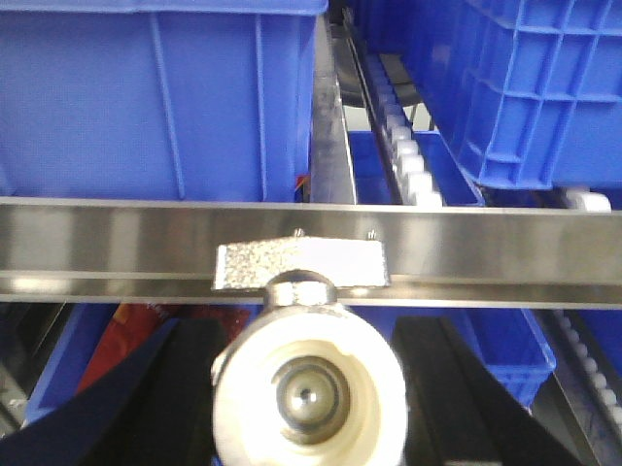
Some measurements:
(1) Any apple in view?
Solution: No.
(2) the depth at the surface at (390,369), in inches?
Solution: Roughly 3.6 inches.
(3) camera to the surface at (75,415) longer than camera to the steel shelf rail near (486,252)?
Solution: No.
